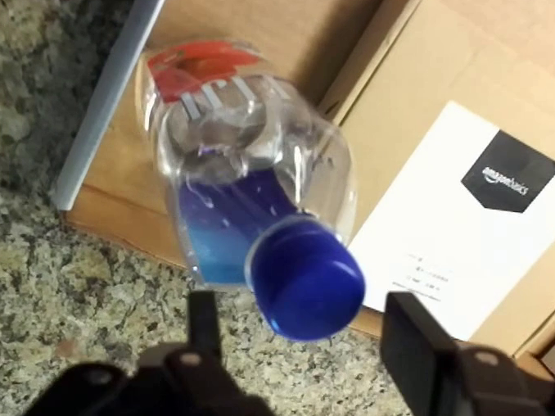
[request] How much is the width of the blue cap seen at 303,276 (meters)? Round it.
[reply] around 0.03 meters
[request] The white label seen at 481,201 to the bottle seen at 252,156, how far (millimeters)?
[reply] around 199 millimeters
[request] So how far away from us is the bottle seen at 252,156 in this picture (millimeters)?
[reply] around 206 millimeters
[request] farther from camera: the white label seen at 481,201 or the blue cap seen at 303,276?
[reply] the white label
